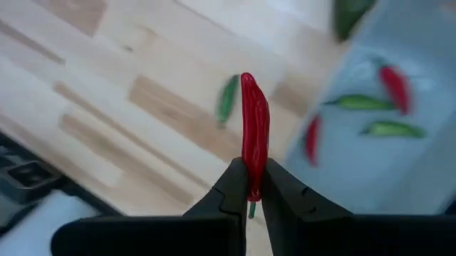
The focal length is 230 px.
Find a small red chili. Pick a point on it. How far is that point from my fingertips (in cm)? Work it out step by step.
Where the fingertips would meet: at (253, 169), depth ≈ 10.9 cm
Small red chili: at (393, 79), depth ≈ 22.7 cm
Ahead = object depth − fingertip depth = 22.7 − 10.9 = 11.8 cm
Right of the fingertips ≈ 15.0 cm
Down from the fingertips ≈ -6.9 cm
Total distance = √(ahead² + right² + down²) = √(11.8² + 15.0² + (-6.9)²) = 20.3 cm
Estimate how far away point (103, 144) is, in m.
0.304
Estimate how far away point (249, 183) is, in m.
0.098
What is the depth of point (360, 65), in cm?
23.4
